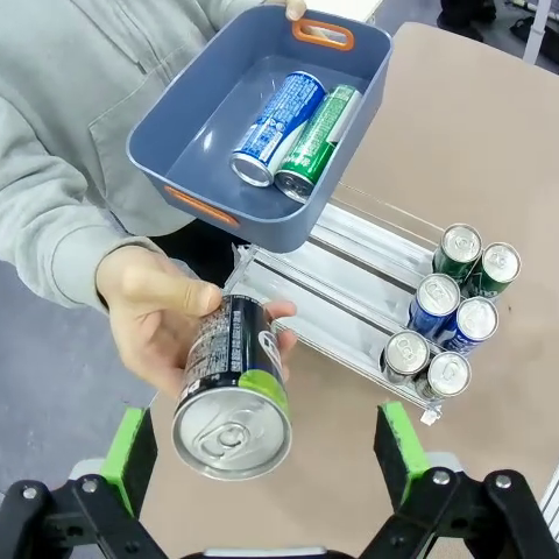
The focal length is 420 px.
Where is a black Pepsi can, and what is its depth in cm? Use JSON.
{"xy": [232, 396], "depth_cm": 18.3}
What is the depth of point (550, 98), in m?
0.664
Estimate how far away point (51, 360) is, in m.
1.709
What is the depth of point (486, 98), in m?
0.691
